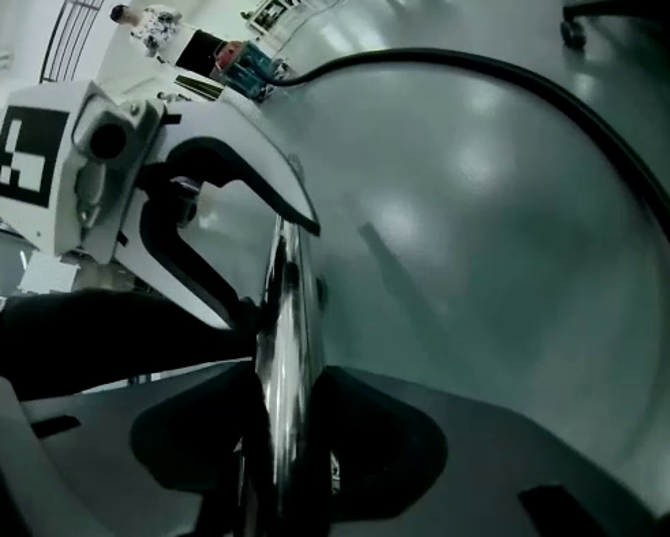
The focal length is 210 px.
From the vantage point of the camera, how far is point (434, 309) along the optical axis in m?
0.35

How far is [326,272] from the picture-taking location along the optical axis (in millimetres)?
507

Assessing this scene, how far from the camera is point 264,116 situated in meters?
1.06

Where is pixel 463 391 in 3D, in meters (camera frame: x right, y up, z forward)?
(0.216, -0.195, 0.295)

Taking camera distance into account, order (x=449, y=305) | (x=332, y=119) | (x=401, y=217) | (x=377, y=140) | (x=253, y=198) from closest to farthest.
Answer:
(x=449, y=305) < (x=401, y=217) < (x=377, y=140) < (x=332, y=119) < (x=253, y=198)

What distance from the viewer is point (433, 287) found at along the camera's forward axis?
1.183ft

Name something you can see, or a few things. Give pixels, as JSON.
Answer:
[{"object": "wand", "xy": [288, 323]}, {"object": "vacuum cleaner", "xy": [247, 60]}, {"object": "hose", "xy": [622, 157]}, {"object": "tube", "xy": [280, 457]}]

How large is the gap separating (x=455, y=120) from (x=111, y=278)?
9.296 feet

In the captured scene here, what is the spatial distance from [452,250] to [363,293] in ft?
0.62

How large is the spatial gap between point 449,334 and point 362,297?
0.18m

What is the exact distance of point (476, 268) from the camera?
0.32 meters

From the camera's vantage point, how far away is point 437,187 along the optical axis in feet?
1.27

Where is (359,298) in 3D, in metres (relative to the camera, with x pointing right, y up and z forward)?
(0.053, -0.063, 0.440)

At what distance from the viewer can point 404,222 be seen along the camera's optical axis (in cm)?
41.9

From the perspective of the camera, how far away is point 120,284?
4.823 ft

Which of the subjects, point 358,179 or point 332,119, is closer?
point 358,179

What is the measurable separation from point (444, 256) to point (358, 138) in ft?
1.34

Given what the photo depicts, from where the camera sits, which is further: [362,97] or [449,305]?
[362,97]
